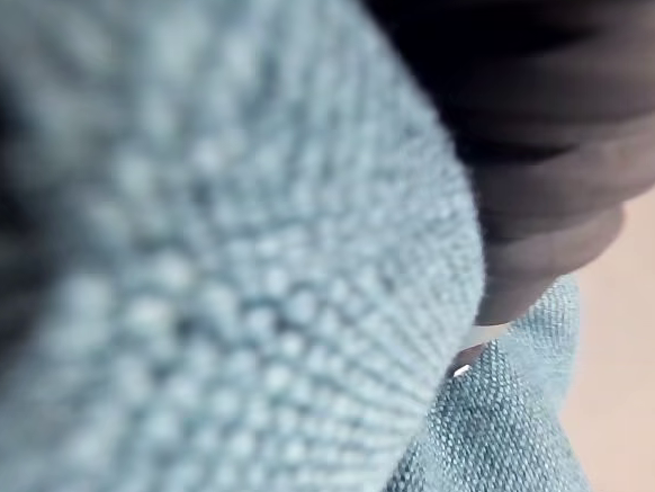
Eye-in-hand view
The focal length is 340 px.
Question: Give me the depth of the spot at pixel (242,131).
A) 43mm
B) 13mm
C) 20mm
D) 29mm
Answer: A

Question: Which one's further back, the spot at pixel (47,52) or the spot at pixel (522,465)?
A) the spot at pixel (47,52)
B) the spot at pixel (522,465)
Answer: B

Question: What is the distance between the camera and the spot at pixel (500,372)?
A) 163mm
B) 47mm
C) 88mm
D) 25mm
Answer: C

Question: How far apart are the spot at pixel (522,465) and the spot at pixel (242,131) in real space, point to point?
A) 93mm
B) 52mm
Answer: A

